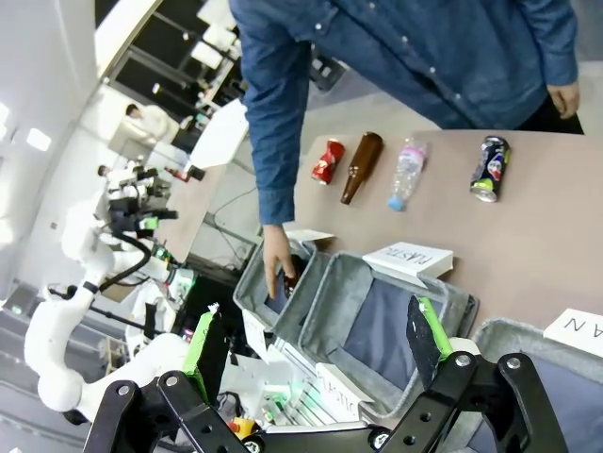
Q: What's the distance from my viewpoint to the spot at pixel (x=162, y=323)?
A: ~1.84 m
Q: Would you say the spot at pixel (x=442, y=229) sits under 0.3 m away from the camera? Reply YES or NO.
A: NO
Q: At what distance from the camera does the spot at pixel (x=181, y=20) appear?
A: ~4.81 m
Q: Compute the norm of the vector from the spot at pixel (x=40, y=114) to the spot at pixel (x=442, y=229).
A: ~4.09 m
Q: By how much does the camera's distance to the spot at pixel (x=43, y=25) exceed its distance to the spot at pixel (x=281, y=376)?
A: ~0.91 m
